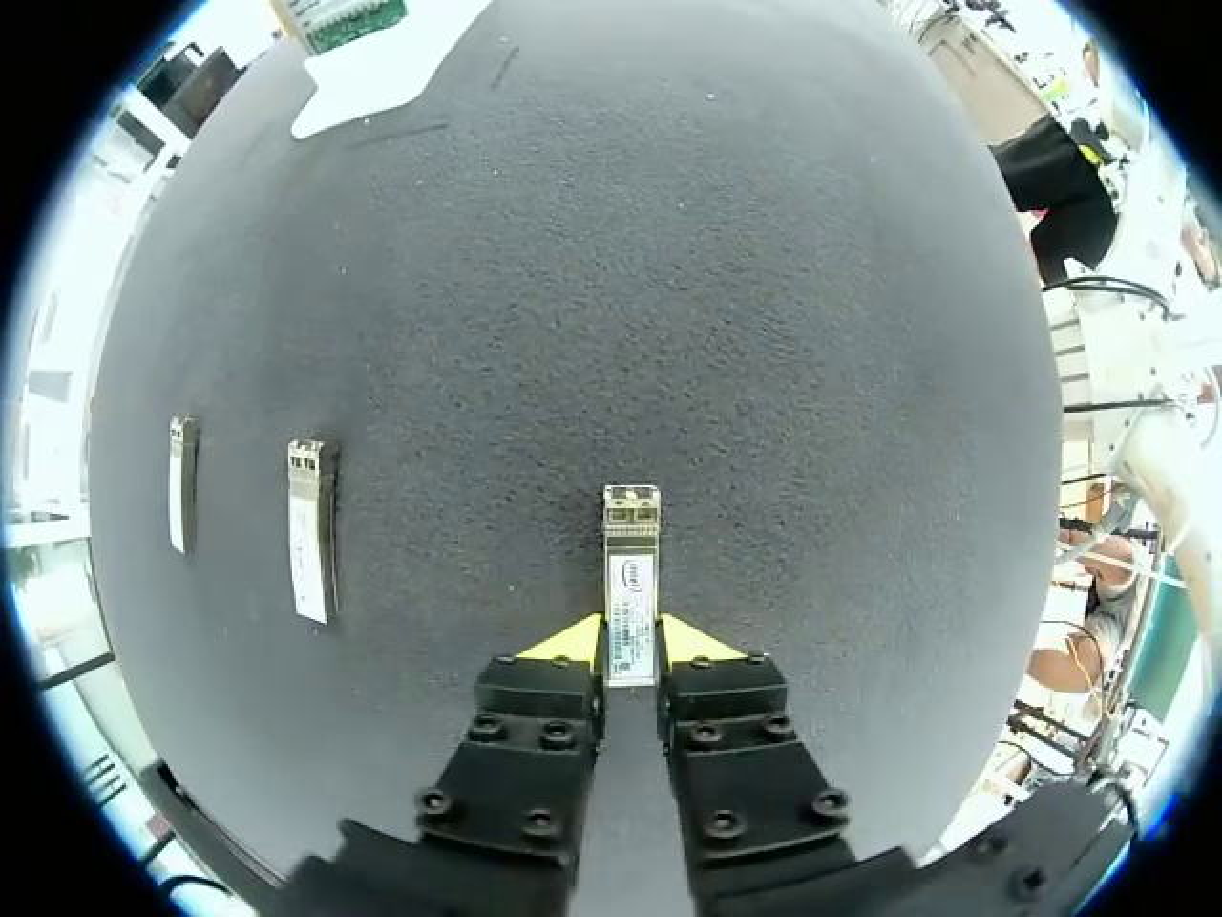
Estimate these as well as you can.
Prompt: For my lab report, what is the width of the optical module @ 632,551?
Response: 0.014 m

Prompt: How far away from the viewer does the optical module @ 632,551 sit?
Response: 0.101 m

